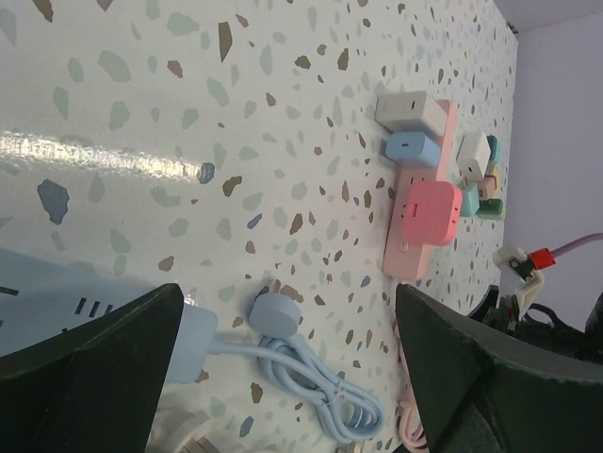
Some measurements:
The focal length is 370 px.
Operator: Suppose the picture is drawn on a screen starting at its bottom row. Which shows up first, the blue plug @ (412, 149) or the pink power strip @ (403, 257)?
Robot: the pink power strip
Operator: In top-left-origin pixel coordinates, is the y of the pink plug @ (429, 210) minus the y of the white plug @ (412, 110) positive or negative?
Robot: positive
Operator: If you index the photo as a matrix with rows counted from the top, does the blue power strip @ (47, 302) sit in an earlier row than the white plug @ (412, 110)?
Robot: no
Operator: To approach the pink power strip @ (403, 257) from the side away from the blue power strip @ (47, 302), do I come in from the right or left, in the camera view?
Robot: right
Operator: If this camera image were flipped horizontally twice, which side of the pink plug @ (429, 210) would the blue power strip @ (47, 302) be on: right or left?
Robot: left
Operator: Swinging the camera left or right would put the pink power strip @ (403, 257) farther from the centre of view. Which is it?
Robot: left
